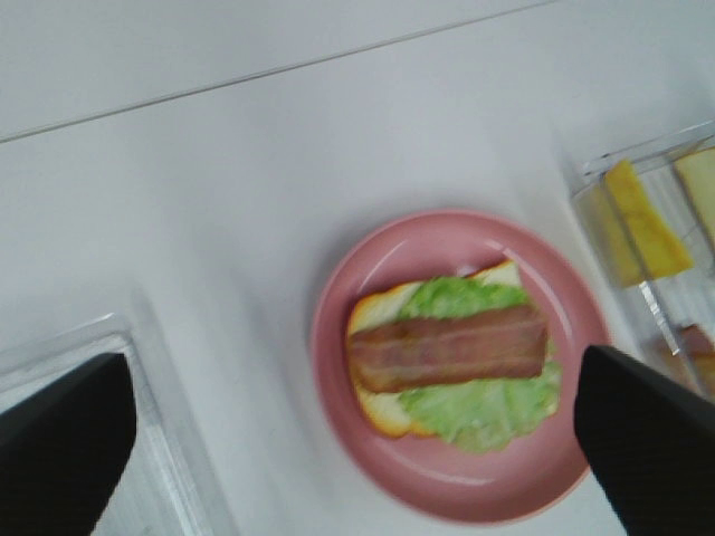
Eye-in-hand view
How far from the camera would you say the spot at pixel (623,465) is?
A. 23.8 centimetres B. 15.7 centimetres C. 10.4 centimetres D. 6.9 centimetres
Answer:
C. 10.4 centimetres
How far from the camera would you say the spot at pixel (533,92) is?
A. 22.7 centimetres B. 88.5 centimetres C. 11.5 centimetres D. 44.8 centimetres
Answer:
D. 44.8 centimetres
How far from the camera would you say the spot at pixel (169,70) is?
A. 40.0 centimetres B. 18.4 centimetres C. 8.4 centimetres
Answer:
A. 40.0 centimetres
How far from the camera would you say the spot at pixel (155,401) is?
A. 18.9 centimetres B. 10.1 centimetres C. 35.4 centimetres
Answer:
C. 35.4 centimetres
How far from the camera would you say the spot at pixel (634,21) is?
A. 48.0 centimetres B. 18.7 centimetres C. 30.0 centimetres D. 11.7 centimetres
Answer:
A. 48.0 centimetres
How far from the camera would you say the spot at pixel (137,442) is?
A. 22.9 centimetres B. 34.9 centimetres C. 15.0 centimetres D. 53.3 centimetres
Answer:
B. 34.9 centimetres
